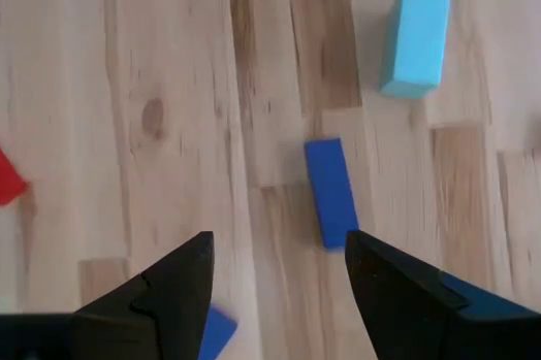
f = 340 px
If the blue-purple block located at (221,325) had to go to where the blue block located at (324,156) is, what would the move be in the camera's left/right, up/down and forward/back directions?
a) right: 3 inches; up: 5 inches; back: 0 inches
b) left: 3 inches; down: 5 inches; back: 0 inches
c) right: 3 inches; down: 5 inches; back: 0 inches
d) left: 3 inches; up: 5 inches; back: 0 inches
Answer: a
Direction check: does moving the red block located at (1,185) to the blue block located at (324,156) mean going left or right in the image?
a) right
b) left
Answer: a
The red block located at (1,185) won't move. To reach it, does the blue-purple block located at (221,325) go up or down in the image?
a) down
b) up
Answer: b
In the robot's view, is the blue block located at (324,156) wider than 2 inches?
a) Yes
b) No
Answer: b
